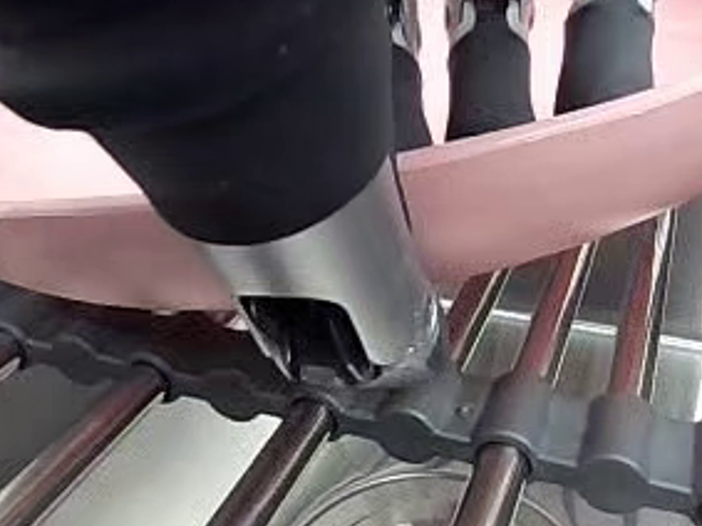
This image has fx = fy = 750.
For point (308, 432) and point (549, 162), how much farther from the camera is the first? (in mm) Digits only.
29
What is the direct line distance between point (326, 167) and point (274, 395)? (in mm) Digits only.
70
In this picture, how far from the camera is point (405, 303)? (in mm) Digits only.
88
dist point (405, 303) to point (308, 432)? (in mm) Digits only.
38
